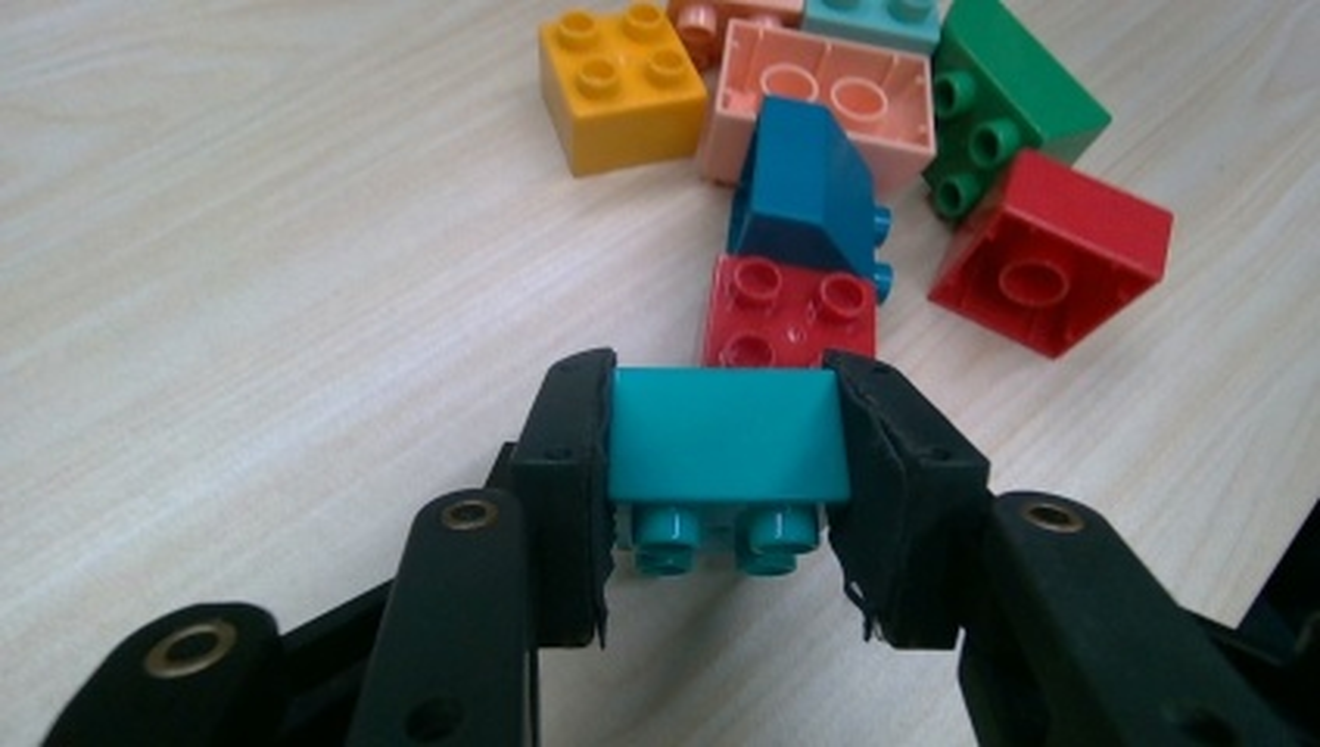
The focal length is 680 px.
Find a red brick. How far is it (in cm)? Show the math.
Pixel: (789, 312)
Endpoints: (708, 311), (876, 311)
Apparent size = 876 - 708 = 168 px
True size ~ 3.2 cm
Depth = focal length * true size / apparent size = 680 * 3.2 / 168 = 13.0 cm
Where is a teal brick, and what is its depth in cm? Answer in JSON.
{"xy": [723, 440], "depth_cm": 8.7}
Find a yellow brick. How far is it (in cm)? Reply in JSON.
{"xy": [621, 85], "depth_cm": 14.9}
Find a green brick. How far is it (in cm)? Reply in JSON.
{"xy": [1004, 101], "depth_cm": 14.4}
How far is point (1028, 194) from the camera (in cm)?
13.0
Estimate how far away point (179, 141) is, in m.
0.156
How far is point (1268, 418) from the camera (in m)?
0.149
